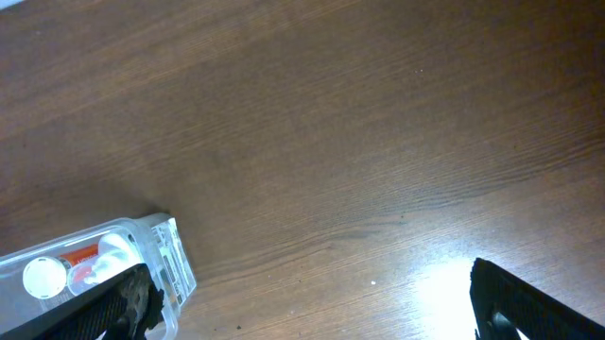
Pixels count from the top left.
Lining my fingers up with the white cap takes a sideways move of 21.1 cm to the left.
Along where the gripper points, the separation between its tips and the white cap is 11.8 cm.
